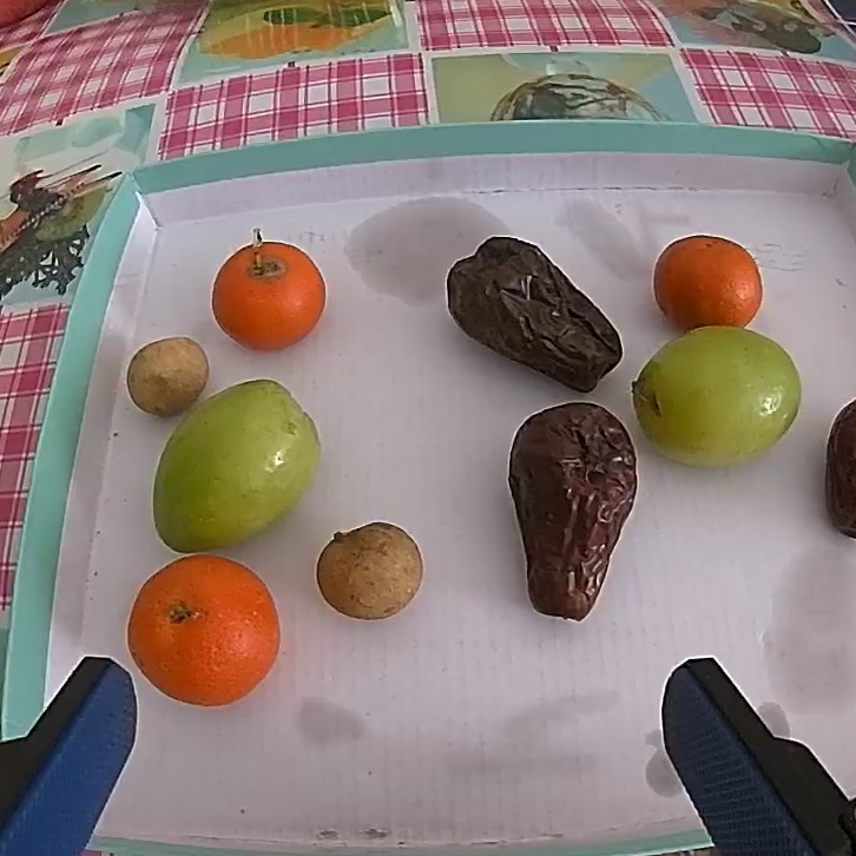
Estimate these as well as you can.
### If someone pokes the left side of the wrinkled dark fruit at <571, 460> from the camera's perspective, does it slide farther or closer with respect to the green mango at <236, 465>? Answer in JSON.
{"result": "farther"}

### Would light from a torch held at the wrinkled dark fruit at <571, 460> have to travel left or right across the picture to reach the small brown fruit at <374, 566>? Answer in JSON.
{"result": "left"}

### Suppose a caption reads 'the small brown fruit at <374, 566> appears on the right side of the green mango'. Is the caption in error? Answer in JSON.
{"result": "no"}

